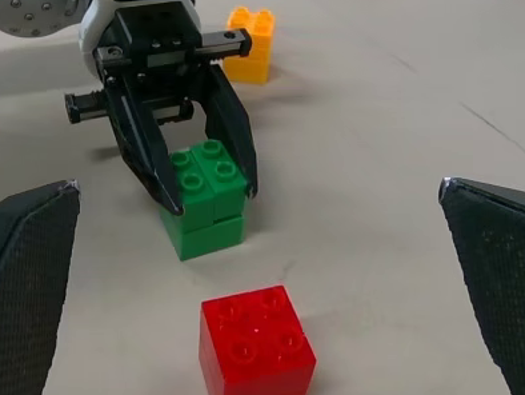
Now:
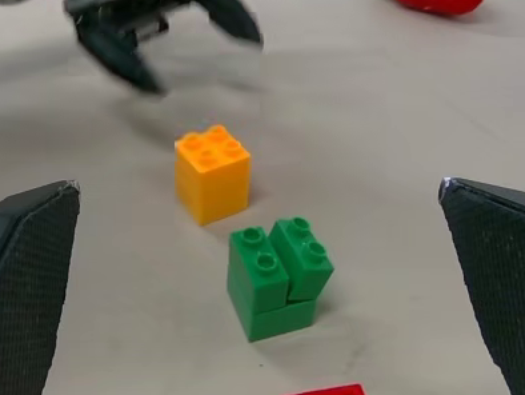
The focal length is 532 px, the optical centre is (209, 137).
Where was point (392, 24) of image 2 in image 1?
out of view
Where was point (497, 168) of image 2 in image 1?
[421, 102]
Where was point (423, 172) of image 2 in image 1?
[351, 107]
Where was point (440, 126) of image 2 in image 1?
[369, 65]
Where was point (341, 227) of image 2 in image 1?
[274, 159]
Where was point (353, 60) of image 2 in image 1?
[288, 7]
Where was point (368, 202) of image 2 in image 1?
[299, 136]
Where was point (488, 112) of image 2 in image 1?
[414, 52]
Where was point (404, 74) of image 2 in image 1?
[336, 19]
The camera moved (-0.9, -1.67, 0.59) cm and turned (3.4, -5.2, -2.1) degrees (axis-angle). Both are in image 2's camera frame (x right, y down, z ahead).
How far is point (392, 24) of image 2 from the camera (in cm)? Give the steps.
Match in image 1: out of view, so can't triangulate
Estimated depth ≈ 51.0 cm
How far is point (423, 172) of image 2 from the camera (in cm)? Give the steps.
Match in image 1: (351, 107)
Lens distortion: small
Corrected for the turn = (351, 107) rotated by (-3.4, 5.2, 2.1) degrees = (404, 144)
Disparity in y = 144 - 172 = -28 px
Pixels from centre = 144 - 137 = 7 px
Depth = (focal length · move down - pixels from centre · move ahead) / disparity = (532 · (-1.67) - 7 · 0.59) / (-28) = (-888.44 - 4.13) / (-28) = -892.57 / (-28) = 31.9 cm
